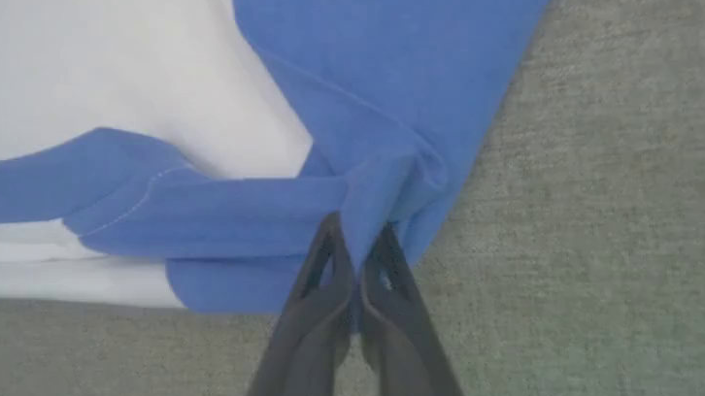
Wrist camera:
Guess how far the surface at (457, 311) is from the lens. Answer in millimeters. Its depth is about 117 millimeters.
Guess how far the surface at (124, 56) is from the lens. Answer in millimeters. Its depth is about 152 millimeters.
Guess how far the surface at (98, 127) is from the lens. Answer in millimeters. Its depth is about 143 millimeters.
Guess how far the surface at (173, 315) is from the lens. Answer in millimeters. Its depth is about 152 millimeters.
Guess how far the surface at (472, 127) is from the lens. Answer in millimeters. Its depth is about 110 millimeters.
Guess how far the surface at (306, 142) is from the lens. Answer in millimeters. Its depth is about 129 millimeters.
